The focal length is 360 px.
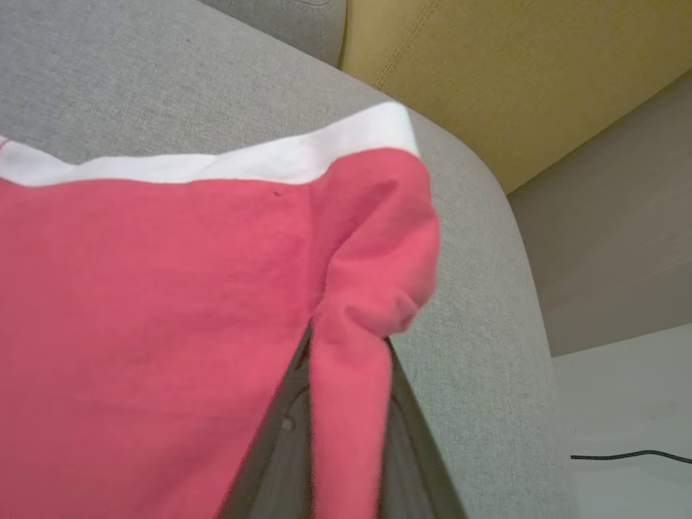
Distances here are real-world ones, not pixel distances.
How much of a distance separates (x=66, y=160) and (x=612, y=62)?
47.2 cm

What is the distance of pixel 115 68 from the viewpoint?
0.621ft

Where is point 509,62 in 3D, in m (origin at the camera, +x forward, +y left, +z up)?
(0.369, -0.163, 0.196)

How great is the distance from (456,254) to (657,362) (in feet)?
1.68

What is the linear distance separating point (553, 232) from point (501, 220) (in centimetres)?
20.0

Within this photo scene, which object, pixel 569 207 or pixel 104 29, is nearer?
pixel 104 29

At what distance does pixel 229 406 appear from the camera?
0.444 ft

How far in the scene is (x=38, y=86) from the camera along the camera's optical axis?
0.16 meters

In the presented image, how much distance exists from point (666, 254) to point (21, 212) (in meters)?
0.53

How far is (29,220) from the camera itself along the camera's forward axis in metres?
0.14

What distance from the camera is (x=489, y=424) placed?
0.680ft

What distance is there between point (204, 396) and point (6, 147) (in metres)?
0.13

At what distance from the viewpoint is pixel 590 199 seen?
462 millimetres

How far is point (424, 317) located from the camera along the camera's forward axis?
217 mm

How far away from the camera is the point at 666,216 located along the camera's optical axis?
386 millimetres

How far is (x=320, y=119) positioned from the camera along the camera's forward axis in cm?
26.0

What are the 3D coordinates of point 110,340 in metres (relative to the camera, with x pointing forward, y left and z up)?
(0.130, 0.089, -0.031)

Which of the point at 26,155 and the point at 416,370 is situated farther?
the point at 416,370

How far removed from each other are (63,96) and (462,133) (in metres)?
0.39

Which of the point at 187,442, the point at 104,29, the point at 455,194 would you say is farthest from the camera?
the point at 455,194

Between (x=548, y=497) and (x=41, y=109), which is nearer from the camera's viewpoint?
(x=41, y=109)

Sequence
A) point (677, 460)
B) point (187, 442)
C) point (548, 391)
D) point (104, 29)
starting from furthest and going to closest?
point (677, 460)
point (548, 391)
point (104, 29)
point (187, 442)

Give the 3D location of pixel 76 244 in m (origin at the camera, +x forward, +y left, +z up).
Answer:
(0.140, 0.109, 0.006)
